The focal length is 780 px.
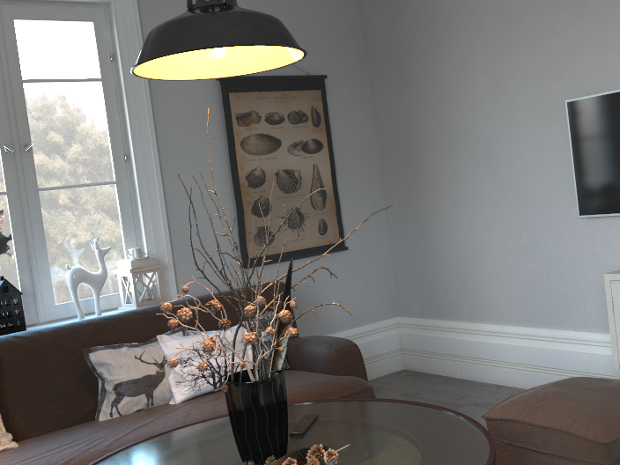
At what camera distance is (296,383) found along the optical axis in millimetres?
3465

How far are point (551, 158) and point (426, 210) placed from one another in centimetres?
104

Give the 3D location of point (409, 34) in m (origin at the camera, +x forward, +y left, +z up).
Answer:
(4.87, -0.63, 1.24)

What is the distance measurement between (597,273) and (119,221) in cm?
256

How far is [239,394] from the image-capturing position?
87.7 inches

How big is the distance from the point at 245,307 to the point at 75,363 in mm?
1514

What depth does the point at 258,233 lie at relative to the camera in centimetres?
470

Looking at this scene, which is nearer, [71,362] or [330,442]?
[330,442]

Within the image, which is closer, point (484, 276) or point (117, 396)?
point (117, 396)

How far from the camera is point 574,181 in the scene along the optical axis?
3.97 m

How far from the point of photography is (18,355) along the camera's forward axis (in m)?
3.36

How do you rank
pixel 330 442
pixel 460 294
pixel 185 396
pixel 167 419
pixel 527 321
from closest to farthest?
pixel 330 442, pixel 167 419, pixel 185 396, pixel 527 321, pixel 460 294

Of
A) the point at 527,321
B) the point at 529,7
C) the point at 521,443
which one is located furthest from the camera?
the point at 527,321

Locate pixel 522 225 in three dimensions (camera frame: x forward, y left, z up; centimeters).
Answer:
(433, -119, 4)

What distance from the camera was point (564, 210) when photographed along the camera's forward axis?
4.09 metres

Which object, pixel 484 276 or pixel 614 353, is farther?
pixel 484 276

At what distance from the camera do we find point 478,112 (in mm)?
4493

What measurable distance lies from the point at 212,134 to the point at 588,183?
212 centimetres

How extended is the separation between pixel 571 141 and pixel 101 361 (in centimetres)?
251

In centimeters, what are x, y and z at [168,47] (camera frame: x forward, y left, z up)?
(205, 37, 48)

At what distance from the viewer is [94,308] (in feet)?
13.8

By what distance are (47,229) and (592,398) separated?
2.79 meters

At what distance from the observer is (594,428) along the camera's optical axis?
246 cm
